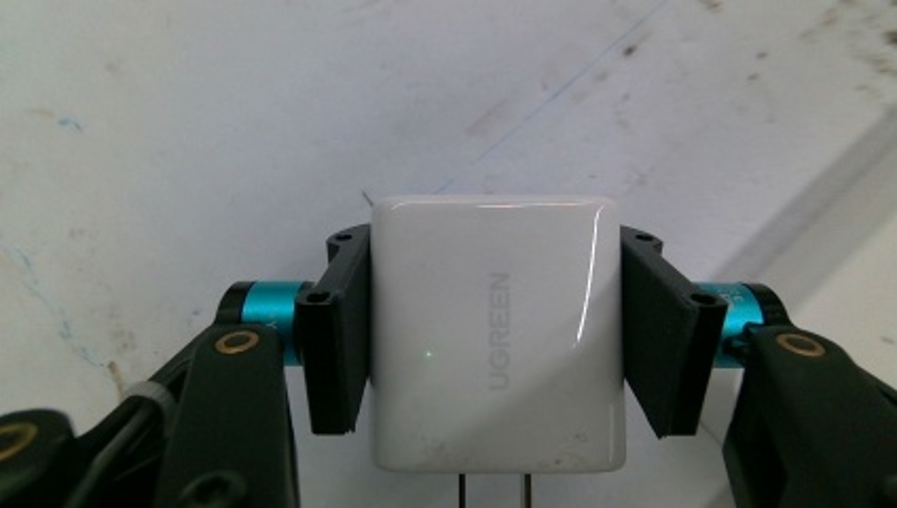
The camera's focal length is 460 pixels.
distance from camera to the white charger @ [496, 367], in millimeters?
85 mm
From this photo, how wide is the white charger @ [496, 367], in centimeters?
4.7 cm
